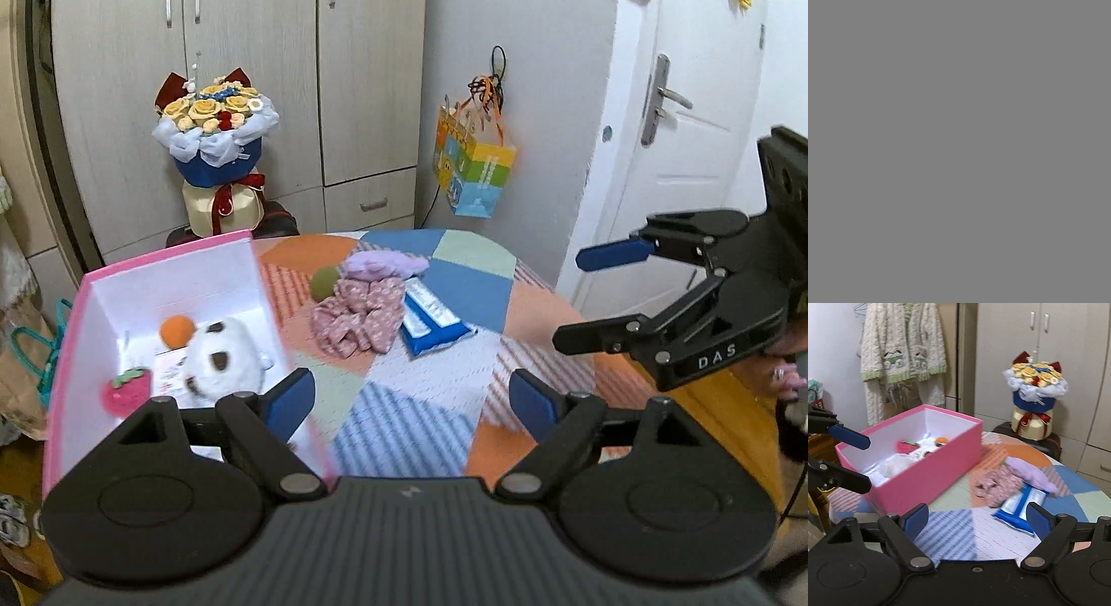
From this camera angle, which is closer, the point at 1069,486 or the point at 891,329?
the point at 1069,486

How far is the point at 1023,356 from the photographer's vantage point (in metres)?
0.756

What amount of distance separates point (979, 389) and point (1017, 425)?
392 mm

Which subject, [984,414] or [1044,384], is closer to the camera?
[1044,384]

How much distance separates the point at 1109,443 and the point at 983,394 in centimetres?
77.9

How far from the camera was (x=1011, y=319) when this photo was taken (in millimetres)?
804

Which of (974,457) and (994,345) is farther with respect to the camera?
(994,345)

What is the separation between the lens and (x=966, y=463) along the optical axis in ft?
1.464

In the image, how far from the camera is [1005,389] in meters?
1.024

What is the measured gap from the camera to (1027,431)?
84.2 cm

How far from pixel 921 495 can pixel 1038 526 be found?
0.274 m

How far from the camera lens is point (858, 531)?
7.2cm

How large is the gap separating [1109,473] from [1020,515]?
93.6cm

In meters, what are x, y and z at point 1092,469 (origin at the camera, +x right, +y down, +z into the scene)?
(0.767, 0.078, 0.929)

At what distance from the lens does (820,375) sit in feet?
3.756

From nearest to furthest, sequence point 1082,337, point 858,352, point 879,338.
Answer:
point 1082,337 < point 879,338 < point 858,352

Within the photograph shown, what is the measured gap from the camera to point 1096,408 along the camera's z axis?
30.72 inches

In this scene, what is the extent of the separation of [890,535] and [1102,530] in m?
0.090

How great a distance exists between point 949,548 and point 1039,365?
0.753 metres

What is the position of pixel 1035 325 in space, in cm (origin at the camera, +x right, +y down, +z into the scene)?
(36.1, -65.2, 75.7)

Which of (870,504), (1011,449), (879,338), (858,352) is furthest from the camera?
(858,352)

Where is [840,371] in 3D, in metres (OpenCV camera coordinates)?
(-0.991, -0.688, 1.270)

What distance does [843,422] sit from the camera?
1.474 m
